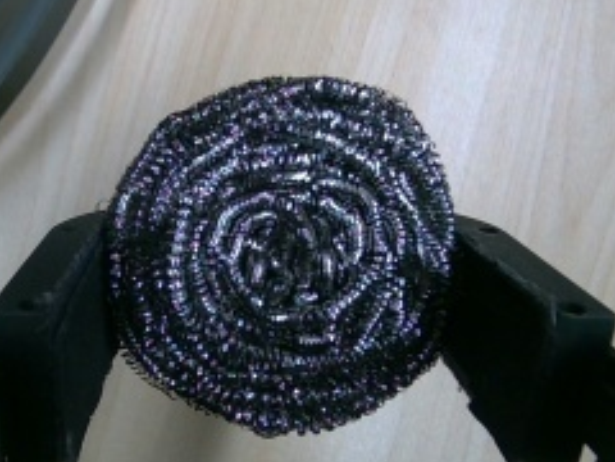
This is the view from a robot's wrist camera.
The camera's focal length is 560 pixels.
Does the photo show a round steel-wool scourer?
yes

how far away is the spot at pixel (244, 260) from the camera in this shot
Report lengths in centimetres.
7.0

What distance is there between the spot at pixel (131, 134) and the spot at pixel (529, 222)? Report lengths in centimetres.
12.5

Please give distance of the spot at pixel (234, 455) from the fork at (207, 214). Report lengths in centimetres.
not visible

